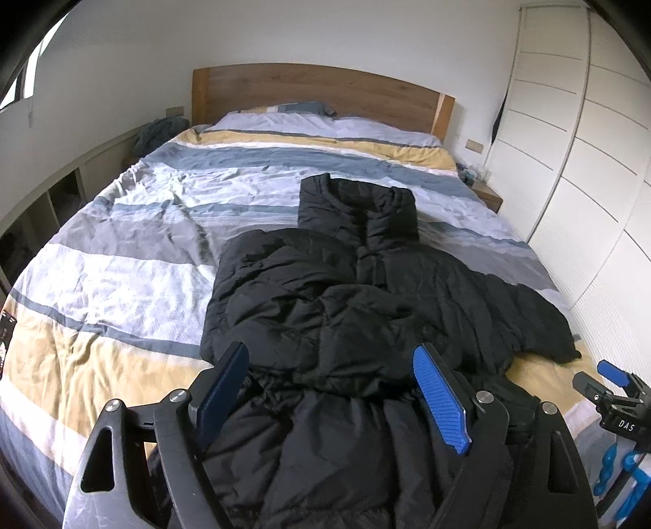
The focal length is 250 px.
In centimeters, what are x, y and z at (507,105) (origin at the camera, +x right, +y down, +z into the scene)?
(140.9, -137.8, 126.3)

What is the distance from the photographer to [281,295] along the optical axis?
0.304 meters

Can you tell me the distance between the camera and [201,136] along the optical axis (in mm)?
1146

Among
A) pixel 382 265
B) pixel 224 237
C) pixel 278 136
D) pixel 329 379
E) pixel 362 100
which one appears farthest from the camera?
pixel 362 100

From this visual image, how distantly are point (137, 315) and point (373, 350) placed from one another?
0.382 m

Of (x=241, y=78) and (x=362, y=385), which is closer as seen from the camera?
(x=362, y=385)

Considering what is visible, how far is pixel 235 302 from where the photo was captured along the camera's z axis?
306mm

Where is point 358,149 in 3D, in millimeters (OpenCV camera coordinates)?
(150, -699, 1235)

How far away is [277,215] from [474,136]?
6.116 feet

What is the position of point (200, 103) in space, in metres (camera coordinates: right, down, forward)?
(-0.931, -1.242, 1.282)

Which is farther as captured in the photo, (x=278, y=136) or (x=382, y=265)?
(x=278, y=136)

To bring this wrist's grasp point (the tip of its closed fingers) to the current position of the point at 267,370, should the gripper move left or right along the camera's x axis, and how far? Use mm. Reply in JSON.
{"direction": "left", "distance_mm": 70}

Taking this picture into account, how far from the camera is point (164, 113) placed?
4.301 feet

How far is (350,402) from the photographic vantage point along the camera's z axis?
0.824ft

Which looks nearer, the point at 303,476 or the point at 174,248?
the point at 303,476

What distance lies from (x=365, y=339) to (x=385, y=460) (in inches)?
5.55

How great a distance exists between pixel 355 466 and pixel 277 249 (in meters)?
0.317

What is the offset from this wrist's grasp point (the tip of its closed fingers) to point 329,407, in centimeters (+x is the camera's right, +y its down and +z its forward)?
(-0.2, 10.2, 10.9)

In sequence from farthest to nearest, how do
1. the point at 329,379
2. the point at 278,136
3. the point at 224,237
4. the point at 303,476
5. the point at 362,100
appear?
the point at 362,100
the point at 278,136
the point at 224,237
the point at 329,379
the point at 303,476

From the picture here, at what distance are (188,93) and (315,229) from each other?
5.815 feet

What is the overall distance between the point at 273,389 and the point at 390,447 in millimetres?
143

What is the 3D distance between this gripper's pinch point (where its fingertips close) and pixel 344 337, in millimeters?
154

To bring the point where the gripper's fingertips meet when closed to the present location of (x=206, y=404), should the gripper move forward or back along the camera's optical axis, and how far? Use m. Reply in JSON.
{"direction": "back", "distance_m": 0.065}

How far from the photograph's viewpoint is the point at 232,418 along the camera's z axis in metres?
0.216

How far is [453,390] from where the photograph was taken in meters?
0.073

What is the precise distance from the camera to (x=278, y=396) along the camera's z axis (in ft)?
0.837

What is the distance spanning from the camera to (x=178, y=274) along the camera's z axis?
0.414 meters
